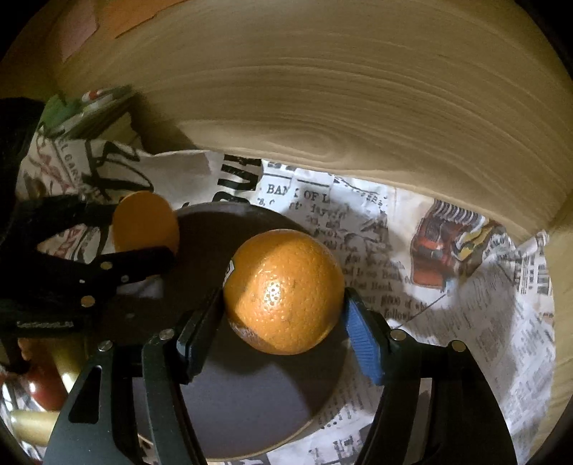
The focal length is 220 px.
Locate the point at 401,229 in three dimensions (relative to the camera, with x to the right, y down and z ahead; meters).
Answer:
(0.112, -0.007, 0.184)

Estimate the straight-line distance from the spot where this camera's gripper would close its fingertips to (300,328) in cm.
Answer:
4.3

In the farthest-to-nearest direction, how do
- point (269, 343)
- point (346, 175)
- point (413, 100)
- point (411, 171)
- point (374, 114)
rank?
point (346, 175) → point (411, 171) → point (374, 114) → point (413, 100) → point (269, 343)

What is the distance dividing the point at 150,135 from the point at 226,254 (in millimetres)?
210

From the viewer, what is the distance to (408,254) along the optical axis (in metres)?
0.173

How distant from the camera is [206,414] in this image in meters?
0.095

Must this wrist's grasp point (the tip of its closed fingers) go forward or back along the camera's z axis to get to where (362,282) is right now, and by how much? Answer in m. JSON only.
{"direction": "forward", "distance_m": 0.032}

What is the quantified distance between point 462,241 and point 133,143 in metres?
0.407

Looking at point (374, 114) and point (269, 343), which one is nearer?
point (269, 343)

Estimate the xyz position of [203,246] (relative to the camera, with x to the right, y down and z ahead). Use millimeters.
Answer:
(-60, 8, 165)

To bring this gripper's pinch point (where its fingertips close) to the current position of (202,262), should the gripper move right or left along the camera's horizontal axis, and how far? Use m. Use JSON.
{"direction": "left", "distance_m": 0.060}

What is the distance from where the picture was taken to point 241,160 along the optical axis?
20.1cm

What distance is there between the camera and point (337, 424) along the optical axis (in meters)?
0.096

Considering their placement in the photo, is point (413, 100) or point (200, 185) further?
point (200, 185)

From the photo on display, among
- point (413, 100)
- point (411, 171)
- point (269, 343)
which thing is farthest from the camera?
point (411, 171)

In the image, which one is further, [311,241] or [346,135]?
[346,135]

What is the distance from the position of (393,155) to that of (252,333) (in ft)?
0.549

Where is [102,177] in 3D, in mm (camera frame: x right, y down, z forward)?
(-186, -62, 170)

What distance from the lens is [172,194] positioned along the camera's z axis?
0.694ft

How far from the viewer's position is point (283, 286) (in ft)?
0.289

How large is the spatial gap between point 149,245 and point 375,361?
0.460 ft

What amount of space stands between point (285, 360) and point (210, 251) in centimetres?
9.6

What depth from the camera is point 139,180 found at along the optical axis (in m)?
0.197

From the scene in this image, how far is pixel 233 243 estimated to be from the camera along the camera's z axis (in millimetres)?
167

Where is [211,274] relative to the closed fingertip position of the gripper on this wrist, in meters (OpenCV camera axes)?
(-0.052, -0.009, 0.027)

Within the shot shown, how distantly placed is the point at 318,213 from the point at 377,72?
135 mm

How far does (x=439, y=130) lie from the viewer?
0.399 feet
